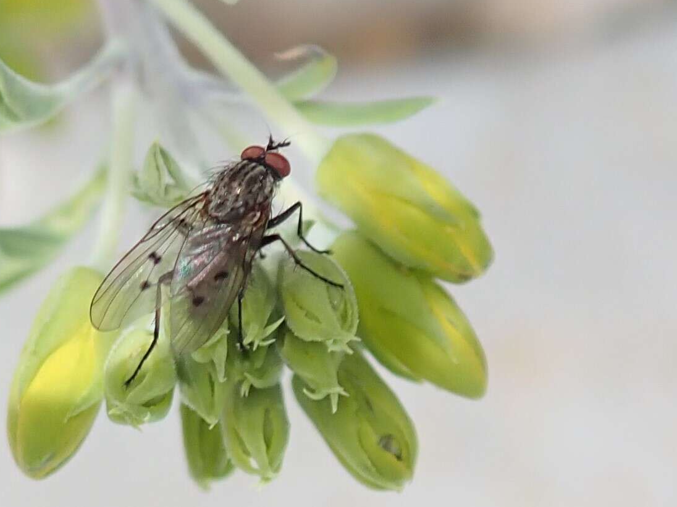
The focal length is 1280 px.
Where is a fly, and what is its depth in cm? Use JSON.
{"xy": [202, 254], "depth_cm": 5.6}
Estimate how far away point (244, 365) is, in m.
0.049
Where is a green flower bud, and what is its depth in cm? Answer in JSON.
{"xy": [57, 377], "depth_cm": 5.0}
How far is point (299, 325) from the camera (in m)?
0.049
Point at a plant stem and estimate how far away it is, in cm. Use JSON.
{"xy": [116, 176], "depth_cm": 5.7}
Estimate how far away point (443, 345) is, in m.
0.051
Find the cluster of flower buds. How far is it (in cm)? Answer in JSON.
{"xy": [278, 338], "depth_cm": 5.0}
